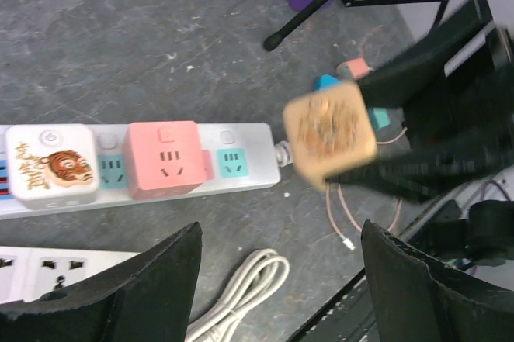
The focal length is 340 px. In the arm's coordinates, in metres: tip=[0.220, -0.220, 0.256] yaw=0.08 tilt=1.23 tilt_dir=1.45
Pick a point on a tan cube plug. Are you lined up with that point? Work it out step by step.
Tan cube plug: pixel (330, 132)
Spot straight below the gripper: (172, 264)
Gap right in the image ≈ 0.055 m
Gap up in the image ≈ 0.075 m
Image right, in the arm's axes = (cos(yaw), sin(yaw)) = (cos(0.08), sin(0.08)) = (0.997, 0.080)
Image up, in the arm's axes = (-sin(yaw), cos(yaw)) = (-0.080, 0.997)
Move = gap right × image right + gap up × image up = 0.055 × (0.997, 0.080) + 0.075 × (-0.080, 0.997) = (0.049, 0.079) m
New position = tip + move = (0.220, -0.220) + (0.049, 0.079) = (0.269, -0.141) m
Length of the move = √(0.049² + 0.079²) = 0.093 m
Lined up (within 0.02 m)? 0.093 ≥ 0.02, so no
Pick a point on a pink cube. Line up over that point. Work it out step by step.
Pink cube: pixel (163, 154)
Spot straight below the gripper: (172, 264)
Gap right in the image ≈ -0.032 m
Gap up in the image ≈ 0.086 m
Image right, in the arm's axes = (cos(yaw), sin(yaw)) = (cos(0.08), sin(0.08)) = (0.997, 0.080)
Image up, in the arm's axes = (-sin(yaw), cos(yaw)) = (-0.080, 0.997)
Move = gap right × image right + gap up × image up = -0.032 × (0.997, 0.080) + 0.086 × (-0.080, 0.997) = (-0.039, 0.083) m
New position = tip + move = (0.220, -0.220) + (-0.039, 0.083) = (0.181, -0.137) m
Length of the move = √((-0.039)² + 0.083²) = 0.092 m
Lined up before moving (within 0.02 m)? 0.092 ≥ 0.02, so no
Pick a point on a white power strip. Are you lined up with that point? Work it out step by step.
White power strip: pixel (1, 274)
Spot straight below the gripper: (172, 264)
Gap right in the image ≈ -0.137 m
Gap up in the image ≈ -0.014 m
Image right, in the arm's axes = (cos(yaw), sin(yaw)) = (cos(0.08), sin(0.08)) = (0.997, 0.080)
Image up, in the arm's axes = (-sin(yaw), cos(yaw)) = (-0.080, 0.997)
Move = gap right × image right + gap up × image up = -0.137 × (0.997, 0.080) + (-0.014) × (-0.080, 0.997) = (-0.135, -0.025) m
New position = tip + move = (0.220, -0.220) + (-0.135, -0.025) = (0.085, -0.245) m
Length of the move = √((-0.135)² + (-0.025)²) = 0.137 m
Lined up (within 0.02 m)? 0.137 ≥ 0.02, so no
